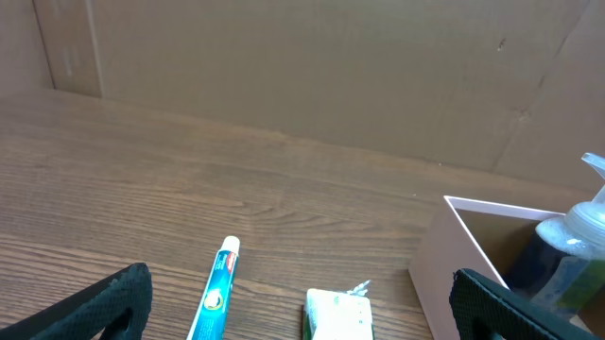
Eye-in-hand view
Q1. Which way across the photo must the bottle @ x=555, y=275 be dragged so that it reaches the toothpaste tube @ x=206, y=315? Answer right or left.
A1. left

Q2. Would a 7 in forward shift leave the gripper's fingertips short of the bottle @ x=555, y=275? Yes or no?
A2. no

Q3. Retreating from the toothpaste tube @ x=206, y=315: gripper down or up in the image?
A3. up

